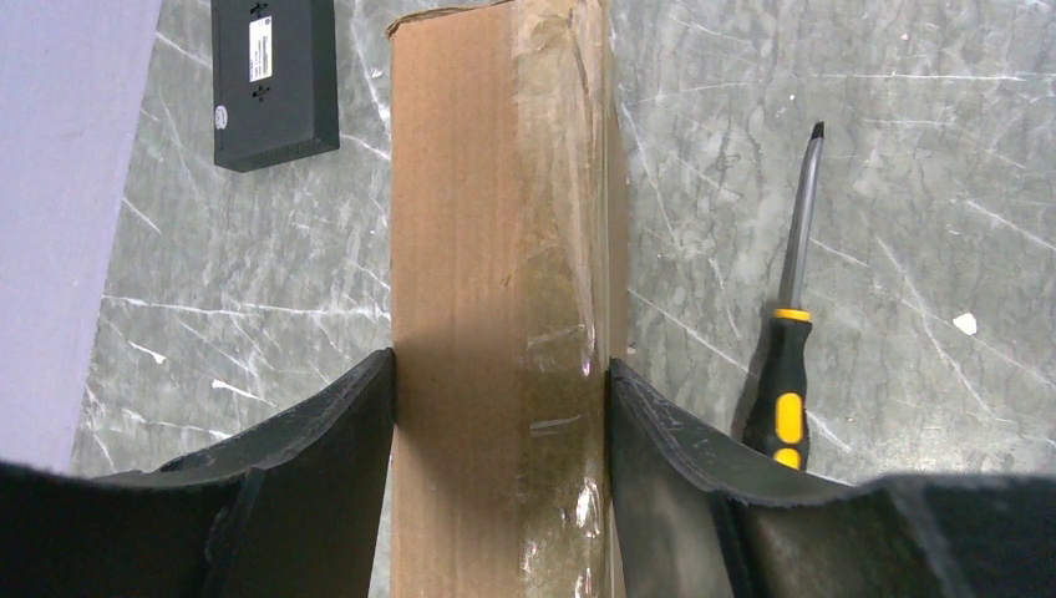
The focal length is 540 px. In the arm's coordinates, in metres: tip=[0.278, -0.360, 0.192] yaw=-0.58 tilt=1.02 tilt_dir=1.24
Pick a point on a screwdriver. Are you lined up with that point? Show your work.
Screwdriver: at (775, 426)
Going straight down, the gripper lands at: (504, 365)
Gap right in the image: about 0.076 m
Gap up in the image: about -0.033 m
Image right, in the arm's axes = (cos(yaw), sin(yaw)) = (cos(-0.58), sin(-0.58)) = (0.836, -0.548)
Image up, in the arm's axes = (-sin(yaw), cos(yaw)) = (0.548, 0.836)
Move = gap right * image right + gap up * image up = 0.076 * (0.836, -0.548) + (-0.033) * (0.548, 0.836) = (0.045, -0.069) m
New position = tip + move = (0.278, -0.360) + (0.045, -0.069) = (0.323, -0.429) m
Distance to move = sqrt(0.045^2 + (-0.069)^2) = 0.082 m
Lined up (within 0.02 m)? 0.082 >= 0.02, so no
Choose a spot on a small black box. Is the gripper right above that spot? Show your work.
Small black box: at (273, 36)
Going straight down, the gripper lands at: (504, 365)
Gap right in the image: about -0.252 m
Gap up in the image: about 0.231 m
Image right, in the arm's axes = (cos(yaw), sin(yaw)) = (cos(-0.58), sin(-0.58)) = (0.836, -0.548)
Image up, in the arm's axes = (-sin(yaw), cos(yaw)) = (0.548, 0.836)
Move = gap right * image right + gap up * image up = -0.252 * (0.836, -0.548) + 0.231 * (0.548, 0.836) = (-0.084, 0.331) m
New position = tip + move = (0.278, -0.360) + (-0.084, 0.331) = (0.194, -0.029) m
Distance to move = sqrt((-0.084)^2 + 0.331^2) = 0.341 m
Lined up (within 0.02 m)? 0.341 >= 0.02, so no
